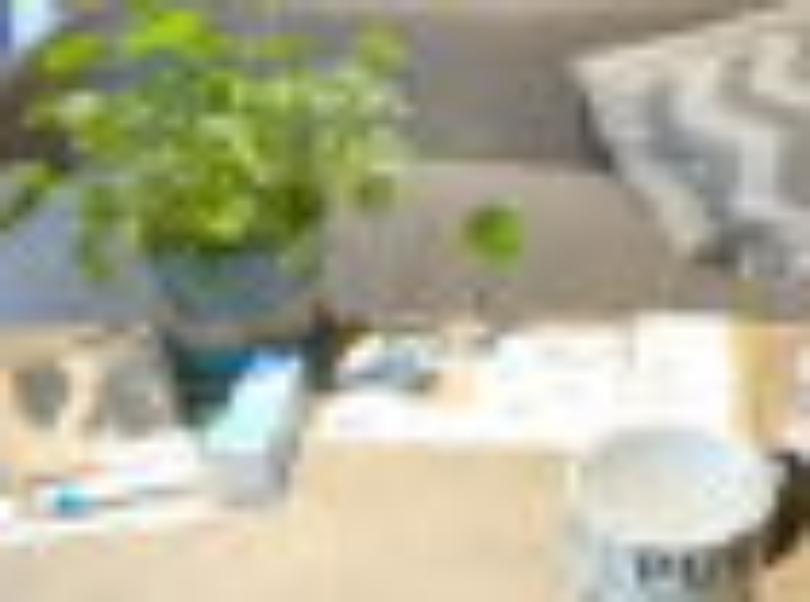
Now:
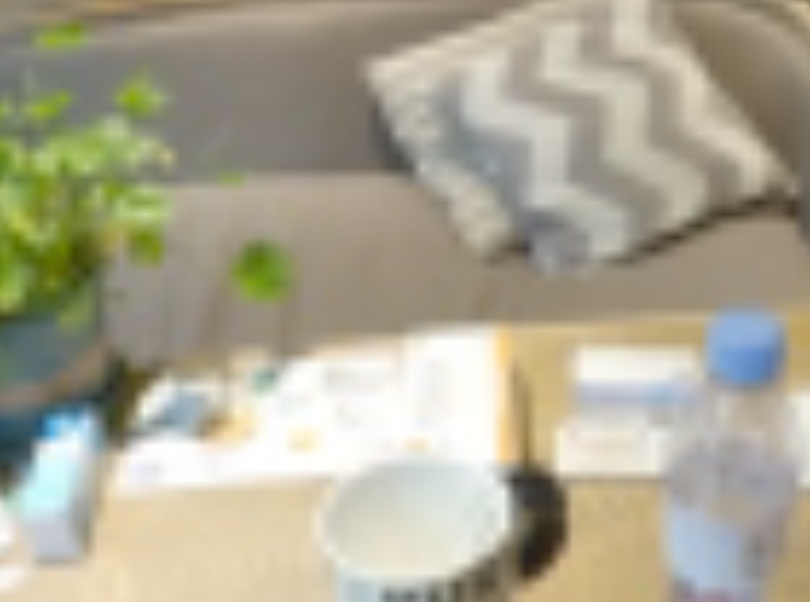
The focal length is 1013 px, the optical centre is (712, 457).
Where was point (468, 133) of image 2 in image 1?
[678, 136]
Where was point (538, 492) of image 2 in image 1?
[790, 475]
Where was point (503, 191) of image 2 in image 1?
[710, 197]
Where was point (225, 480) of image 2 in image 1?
[435, 439]
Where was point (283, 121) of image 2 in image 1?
[486, 108]
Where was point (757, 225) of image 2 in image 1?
out of view
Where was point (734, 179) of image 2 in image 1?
out of view
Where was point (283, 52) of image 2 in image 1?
[491, 39]
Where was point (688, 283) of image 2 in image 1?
out of view
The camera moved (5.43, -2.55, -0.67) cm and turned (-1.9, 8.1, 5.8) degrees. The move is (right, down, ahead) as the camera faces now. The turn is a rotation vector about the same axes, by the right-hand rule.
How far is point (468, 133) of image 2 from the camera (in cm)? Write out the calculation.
Same point in image 1: (678, 136)
Lens distortion: too large to triangulate
Depth by eye ≈ 136.0 cm
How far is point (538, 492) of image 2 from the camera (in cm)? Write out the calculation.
Same point in image 1: (790, 475)
Lens distortion: small
Corrected for the turn = (790, 475) rotated by (1.9, -8.1, -5.8) degrees = (646, 441)
Disparity in x = 646 − 538 = 108 px
Pixels from centre = 646 − 712 = -66 px
Depth = (focal length × move right − pixels from centre × move ahead) ÷ disparity = (1013 × 5.43 − (-66) × (-0.67)) ÷ 108 = (5500.59 − 44.22) ÷ 108 = 5456.37 ÷ 108 = 50.5 cm
